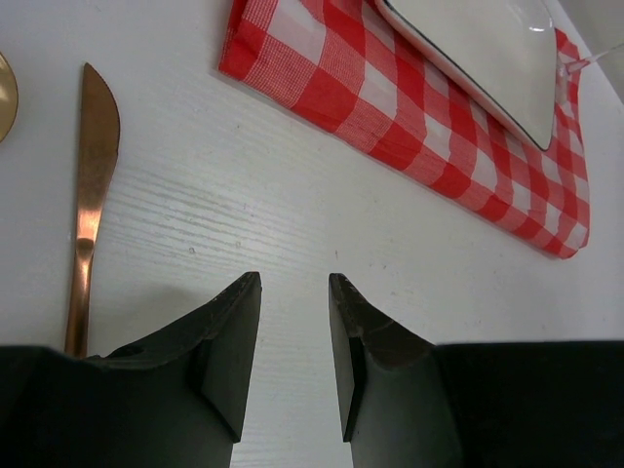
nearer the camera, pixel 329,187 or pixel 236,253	pixel 236,253
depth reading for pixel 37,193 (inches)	6
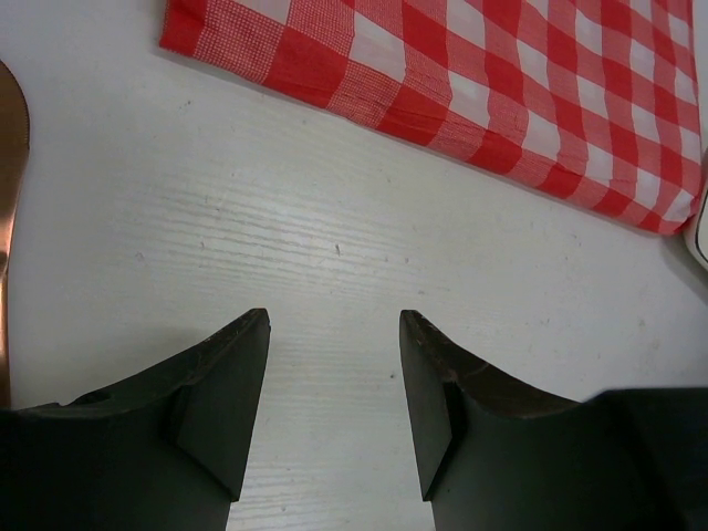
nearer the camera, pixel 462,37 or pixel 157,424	pixel 157,424
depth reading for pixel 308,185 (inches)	8
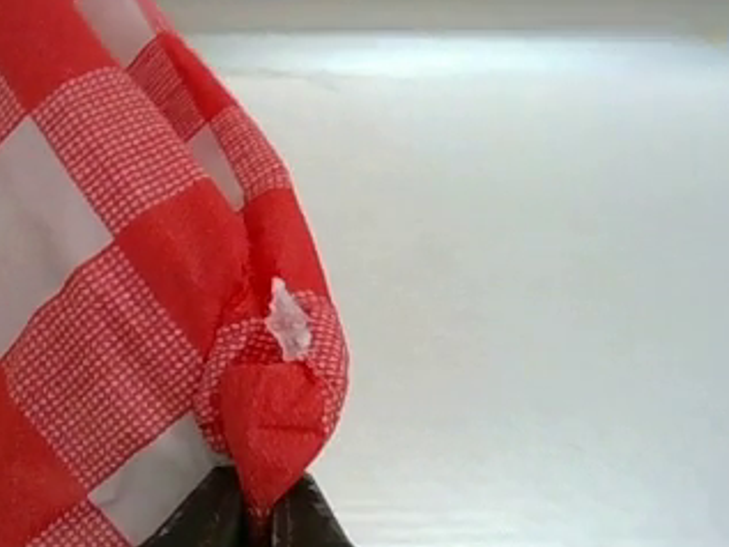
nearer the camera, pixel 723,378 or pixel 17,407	pixel 17,407
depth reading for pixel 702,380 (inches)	13
